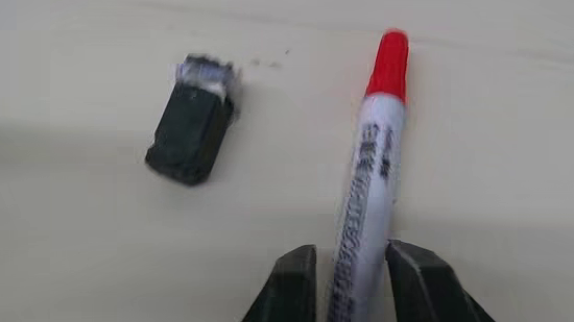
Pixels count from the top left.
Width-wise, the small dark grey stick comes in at 0.02 m.
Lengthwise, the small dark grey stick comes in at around 0.04 m.
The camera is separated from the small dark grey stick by 0.12 m.
